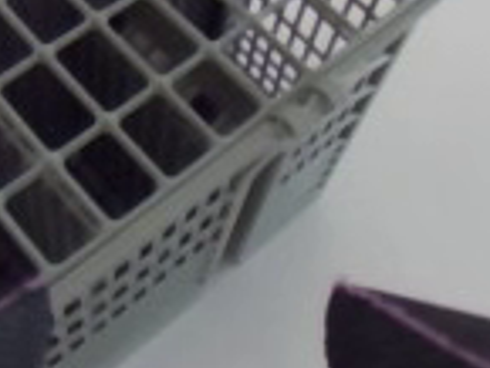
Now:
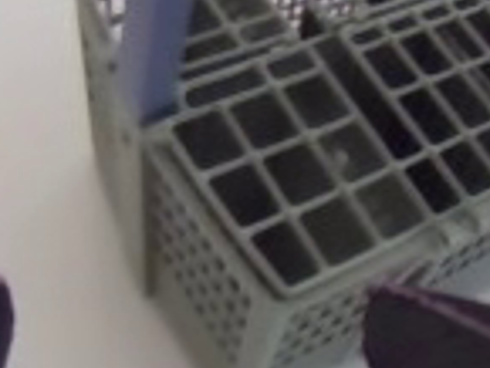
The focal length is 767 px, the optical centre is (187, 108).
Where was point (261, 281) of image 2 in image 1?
out of view
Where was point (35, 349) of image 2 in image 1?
out of view
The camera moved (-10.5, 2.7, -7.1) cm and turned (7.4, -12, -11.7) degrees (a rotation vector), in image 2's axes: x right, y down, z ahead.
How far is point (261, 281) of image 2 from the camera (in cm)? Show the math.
In image 1: out of view, so can't triangulate
Depth: about 18.4 cm
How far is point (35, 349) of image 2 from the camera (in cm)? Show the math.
In image 1: out of view, so can't triangulate
Depth: about 28.9 cm
